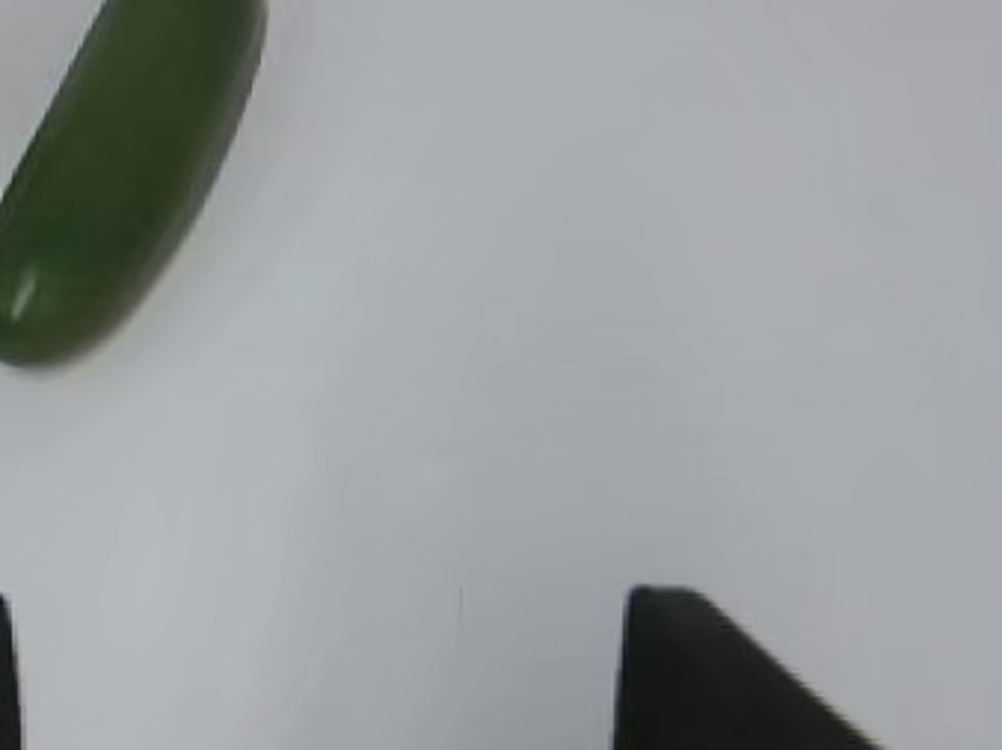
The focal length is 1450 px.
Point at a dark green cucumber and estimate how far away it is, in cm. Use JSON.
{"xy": [131, 140], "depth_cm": 40.4}
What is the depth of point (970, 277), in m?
0.417
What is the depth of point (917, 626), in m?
0.355
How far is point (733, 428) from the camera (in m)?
0.388
